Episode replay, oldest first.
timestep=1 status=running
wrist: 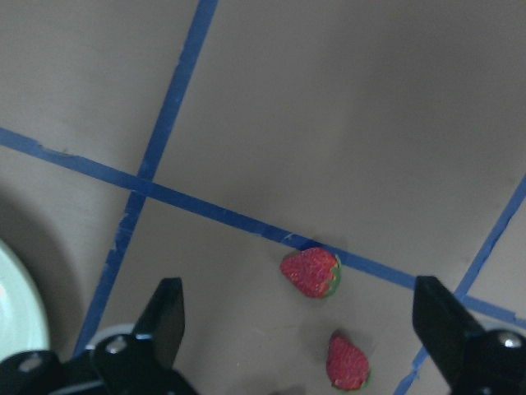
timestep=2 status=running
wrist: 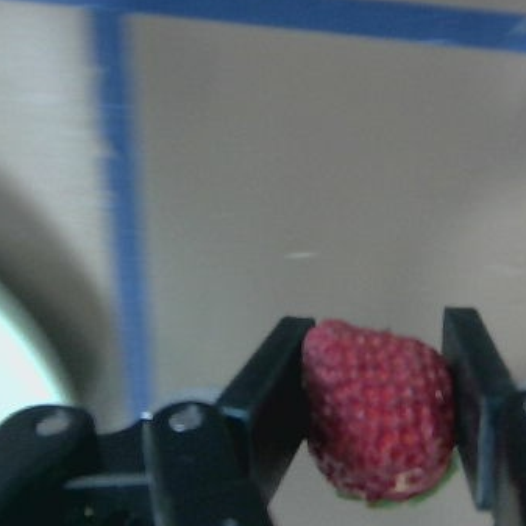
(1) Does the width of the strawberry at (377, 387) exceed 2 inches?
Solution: No.
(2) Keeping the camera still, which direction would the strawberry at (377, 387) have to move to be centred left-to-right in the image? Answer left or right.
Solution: left
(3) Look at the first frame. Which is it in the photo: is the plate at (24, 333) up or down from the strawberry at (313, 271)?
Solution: down
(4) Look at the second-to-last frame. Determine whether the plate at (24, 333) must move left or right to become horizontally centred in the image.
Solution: right
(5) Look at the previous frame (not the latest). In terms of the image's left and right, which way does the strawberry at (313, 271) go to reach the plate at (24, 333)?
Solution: left
